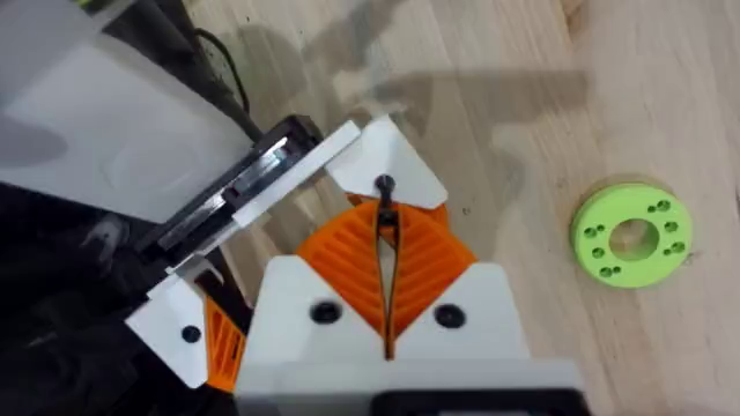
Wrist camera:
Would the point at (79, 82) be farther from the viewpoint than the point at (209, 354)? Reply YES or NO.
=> NO
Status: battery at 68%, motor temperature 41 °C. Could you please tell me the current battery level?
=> The battery is at 68%.
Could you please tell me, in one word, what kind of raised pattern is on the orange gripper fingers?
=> Ridges
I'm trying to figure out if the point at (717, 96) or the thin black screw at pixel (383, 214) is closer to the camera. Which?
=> the thin black screw at pixel (383, 214)
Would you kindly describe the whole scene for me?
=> A gripper with white mounts and orange fingers is held over a pale wooden surface. A bright green ring with small holes lies on the right, while a second white and orange gripper and some dark equipment are on the left. Soft shadows fall across the wood.
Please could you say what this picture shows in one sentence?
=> The picture shows white and orange gripper fingers above a light wooden surface, with a green ring-shaped part to the right and another similar gripper to the left.
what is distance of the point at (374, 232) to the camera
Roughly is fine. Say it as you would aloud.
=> seventeen centimetres
